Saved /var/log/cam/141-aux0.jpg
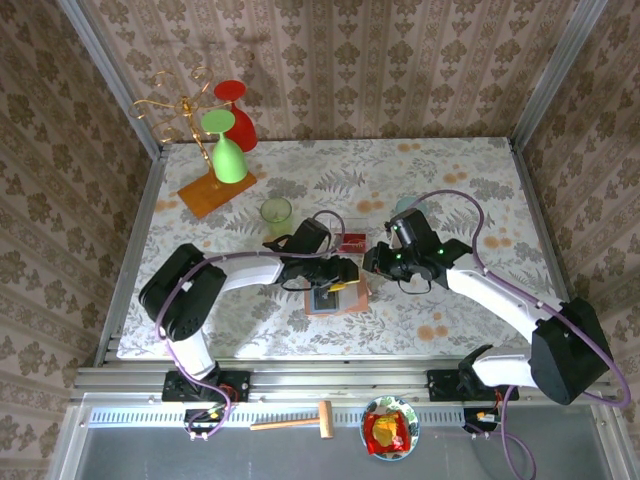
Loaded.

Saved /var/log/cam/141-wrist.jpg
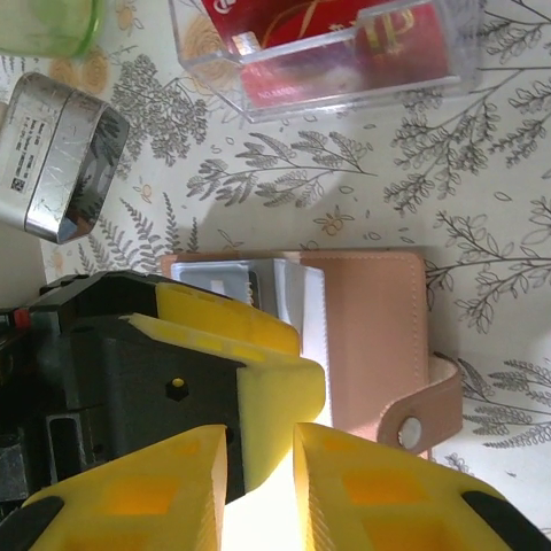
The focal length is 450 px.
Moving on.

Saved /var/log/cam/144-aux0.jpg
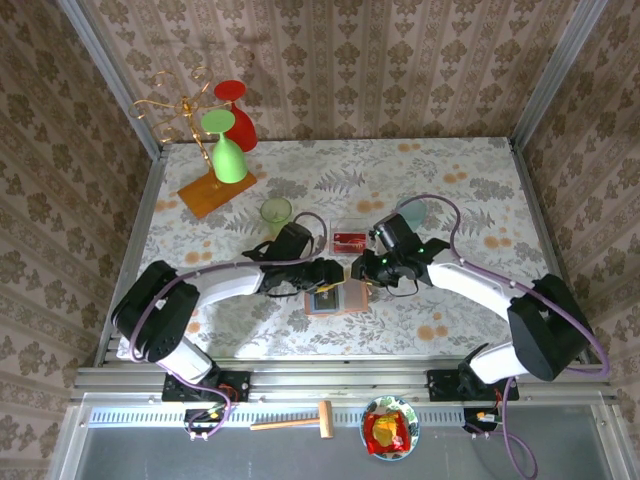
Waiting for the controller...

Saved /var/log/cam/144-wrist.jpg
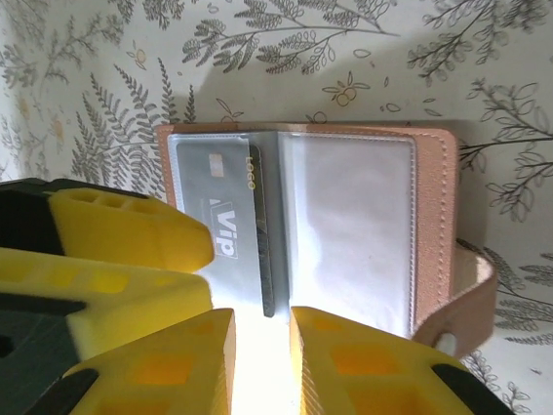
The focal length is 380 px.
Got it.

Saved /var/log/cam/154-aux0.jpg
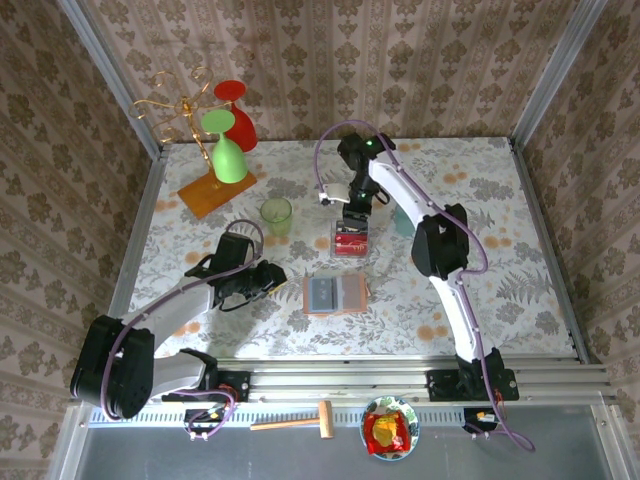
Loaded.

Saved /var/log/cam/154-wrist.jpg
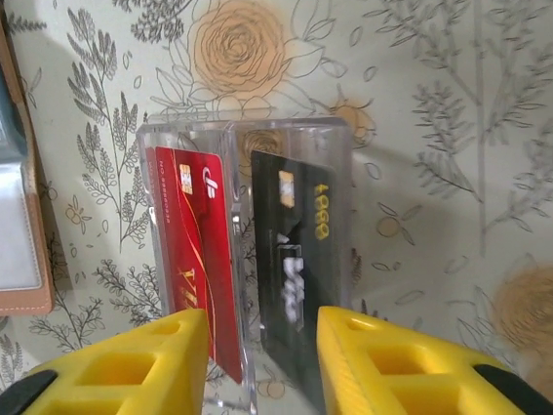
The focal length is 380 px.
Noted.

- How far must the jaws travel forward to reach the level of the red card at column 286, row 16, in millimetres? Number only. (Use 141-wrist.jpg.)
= 119
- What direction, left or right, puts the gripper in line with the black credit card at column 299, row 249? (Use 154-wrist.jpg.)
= right
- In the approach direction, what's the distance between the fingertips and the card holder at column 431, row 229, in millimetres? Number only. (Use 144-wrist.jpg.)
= 39
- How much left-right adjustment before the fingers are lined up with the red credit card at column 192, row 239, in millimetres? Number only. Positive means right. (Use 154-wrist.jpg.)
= -26
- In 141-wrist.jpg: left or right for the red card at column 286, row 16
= right
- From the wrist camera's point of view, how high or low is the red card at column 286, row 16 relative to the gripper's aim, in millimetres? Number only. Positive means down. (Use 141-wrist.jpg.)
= -89
